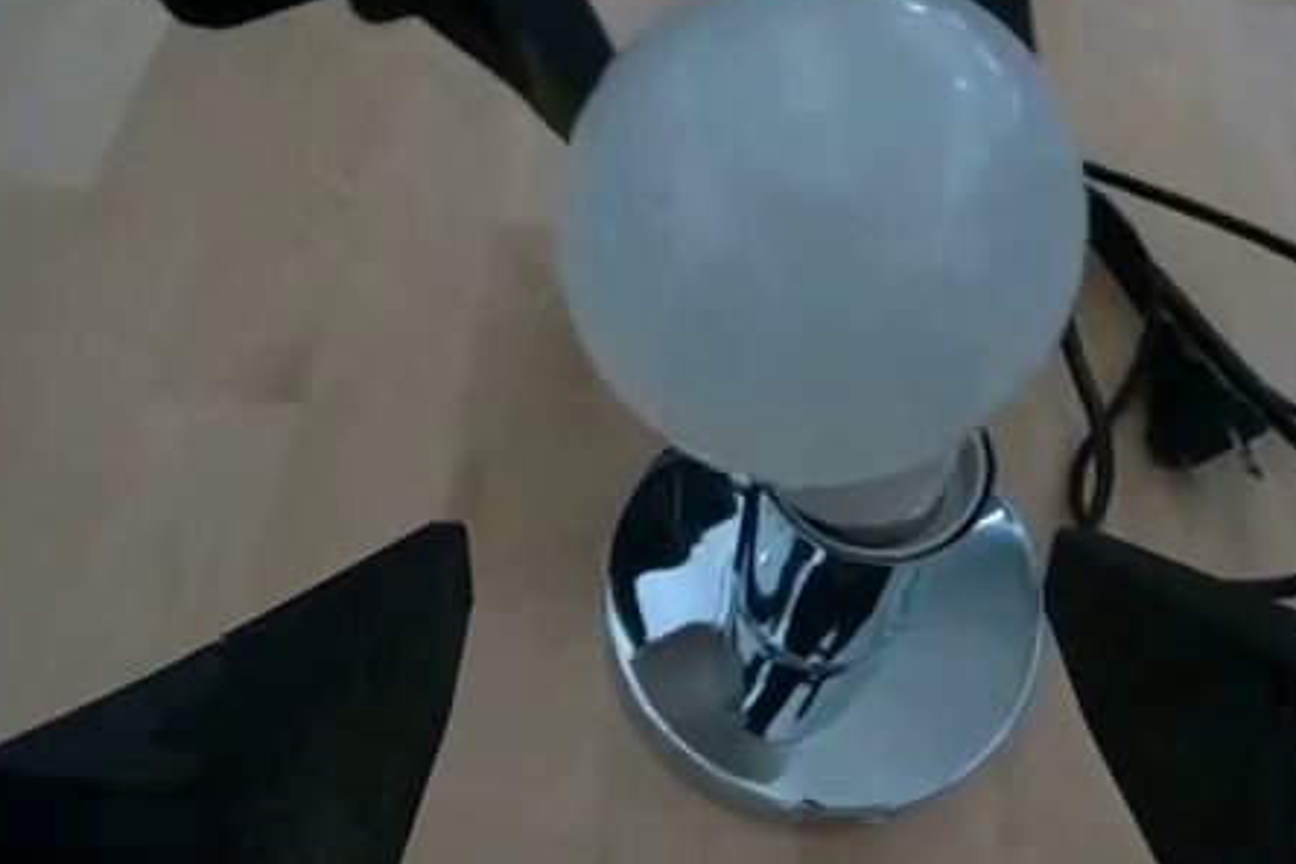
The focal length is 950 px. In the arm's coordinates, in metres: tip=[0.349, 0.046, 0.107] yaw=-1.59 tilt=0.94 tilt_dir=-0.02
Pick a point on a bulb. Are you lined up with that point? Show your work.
Bulb: at (821, 240)
Going straight down, the gripper lands at: (718, 766)
Offset right in the image ≈ 0.004 m
Offset up in the image ≈ 0.016 m
Image right, in the arm's axes = (cos(yaw), sin(yaw)) = (cos(-1.59), sin(-1.59)) = (-0.019, -1.000)
Image up, in the arm's axes = (-sin(yaw), cos(yaw)) = (1.000, -0.019)
Move = offset right × image right + offset up × image up = 0.004 × (-0.019, -1.000) + 0.016 × (1.000, -0.019) = (0.016, -0.004) m
New position = tip + move = (0.349, 0.046) + (0.016, -0.004) = (0.365, 0.042) m
Distance to move = √(0.016² + (-0.004)²) = 0.016 m
Lined up (within 0.02 m)? 0.016 < 0.02, so yes
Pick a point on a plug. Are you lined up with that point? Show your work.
Plug: at (1204, 418)
Going straight down, the gripper lands at: (718, 766)
Offset right in the image ≈ 0.125 m
Offset up in the image ≈ 0.084 m
Image right, in the arm's axes = (cos(yaw), sin(yaw)) = (cos(-1.59), sin(-1.59)) = (-0.019, -1.000)
Image up, in the arm's axes = (-sin(yaw), cos(yaw)) = (1.000, -0.019)
Move = offset right × image right + offset up × image up = 0.125 × (-0.019, -1.000) + 0.084 × (1.000, -0.019) = (0.082, -0.127) m
New position = tip + move = (0.349, 0.046) + (0.082, -0.127) = (0.431, -0.081) m
Distance to move = √(0.082² + (-0.127)²) = 0.151 m
Lined up (within 0.02 m)? 0.151 ≥ 0.02, so no
